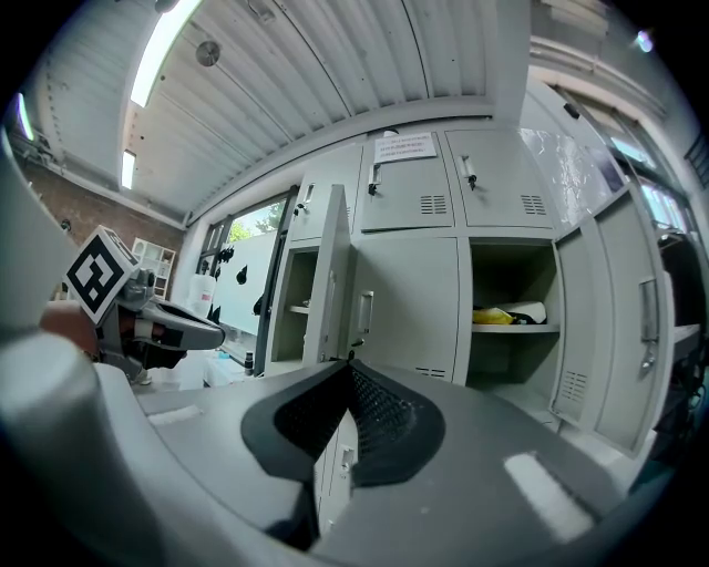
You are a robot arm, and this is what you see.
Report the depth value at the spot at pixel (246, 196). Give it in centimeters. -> About 201.9 cm.
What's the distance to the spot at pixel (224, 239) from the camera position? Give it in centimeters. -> About 241.5 cm.
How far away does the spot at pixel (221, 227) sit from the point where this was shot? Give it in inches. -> About 105.9 in.
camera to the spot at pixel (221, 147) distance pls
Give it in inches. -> About 57.0 in.
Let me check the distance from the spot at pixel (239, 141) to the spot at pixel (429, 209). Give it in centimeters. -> About 235.0 cm.
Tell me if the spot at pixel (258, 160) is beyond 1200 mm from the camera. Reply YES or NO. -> YES.
